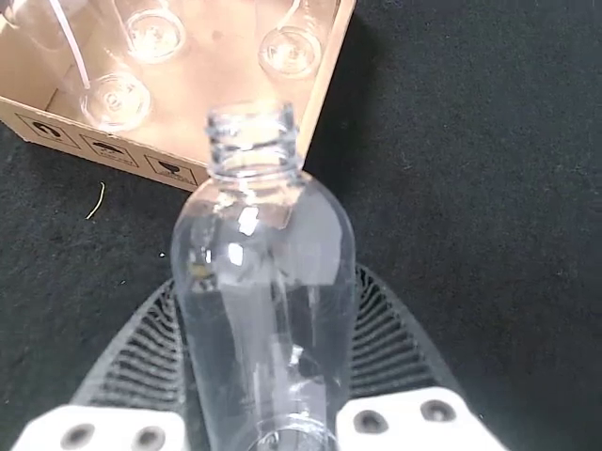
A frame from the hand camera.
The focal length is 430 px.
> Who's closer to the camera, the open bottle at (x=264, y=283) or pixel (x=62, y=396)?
open bottle at (x=264, y=283)
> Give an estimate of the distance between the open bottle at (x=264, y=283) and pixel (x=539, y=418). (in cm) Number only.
17.7
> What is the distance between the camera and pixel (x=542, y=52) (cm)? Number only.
27.8
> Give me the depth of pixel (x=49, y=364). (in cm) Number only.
20.5
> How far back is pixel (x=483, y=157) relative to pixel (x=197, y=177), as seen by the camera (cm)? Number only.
4.6
